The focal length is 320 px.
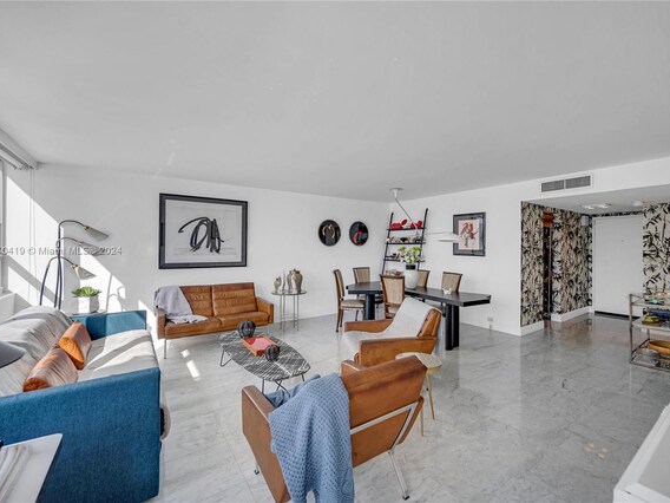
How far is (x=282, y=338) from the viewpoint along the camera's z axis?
5.02 m

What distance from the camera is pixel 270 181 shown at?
17.0ft

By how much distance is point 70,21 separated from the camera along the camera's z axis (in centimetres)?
158

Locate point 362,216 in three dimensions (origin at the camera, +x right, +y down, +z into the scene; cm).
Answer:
(64, -79, 719)

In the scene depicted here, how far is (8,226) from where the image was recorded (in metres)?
4.04

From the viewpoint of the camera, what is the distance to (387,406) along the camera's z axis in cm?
161

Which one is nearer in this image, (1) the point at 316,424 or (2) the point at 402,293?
(1) the point at 316,424

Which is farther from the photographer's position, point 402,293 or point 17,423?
point 402,293

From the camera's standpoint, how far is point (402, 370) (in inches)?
64.0

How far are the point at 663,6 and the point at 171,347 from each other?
18.2ft

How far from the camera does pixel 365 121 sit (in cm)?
270

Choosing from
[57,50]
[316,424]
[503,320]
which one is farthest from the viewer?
[503,320]

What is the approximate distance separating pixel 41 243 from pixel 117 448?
379 centimetres

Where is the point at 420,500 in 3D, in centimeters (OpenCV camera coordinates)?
(48, 139, 178)

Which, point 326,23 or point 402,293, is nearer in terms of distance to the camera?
point 326,23

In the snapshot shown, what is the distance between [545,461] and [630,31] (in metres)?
2.54

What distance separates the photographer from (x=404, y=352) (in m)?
2.97

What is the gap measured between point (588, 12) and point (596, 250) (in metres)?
7.00

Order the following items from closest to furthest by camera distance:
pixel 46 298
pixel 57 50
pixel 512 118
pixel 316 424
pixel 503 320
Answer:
pixel 316 424 < pixel 57 50 < pixel 512 118 < pixel 46 298 < pixel 503 320

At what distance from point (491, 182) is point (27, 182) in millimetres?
6403

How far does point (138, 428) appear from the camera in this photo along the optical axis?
179cm

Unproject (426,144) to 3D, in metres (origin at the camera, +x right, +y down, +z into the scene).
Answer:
(0.95, -1.10, 3.27)

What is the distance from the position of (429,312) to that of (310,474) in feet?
6.65
